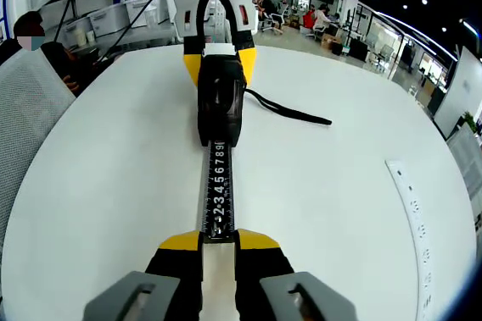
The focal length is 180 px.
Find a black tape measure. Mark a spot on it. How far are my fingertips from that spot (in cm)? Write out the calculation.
Where the fingertips would meet: at (226, 228), depth ≈ 12.5 cm
Black tape measure: at (219, 223), depth ≈ 12.2 cm
Forward = object depth - fingertip depth = 12.2 - 12.5 = -0.3 cm
Right of the fingertips ≈ -0.6 cm
Down from the fingertips ≈ -0.6 cm
Straight-line distance = sqrt(forward^2 + right^2 + down^2) = sqrt((-0.3)^2 + (-0.6)^2 + (-0.6)^2) = 0.9 cm
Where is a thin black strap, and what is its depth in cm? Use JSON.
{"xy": [277, 108], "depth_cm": 24.8}
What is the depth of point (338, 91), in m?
0.317
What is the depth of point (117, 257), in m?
0.113
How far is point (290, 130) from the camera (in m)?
0.224
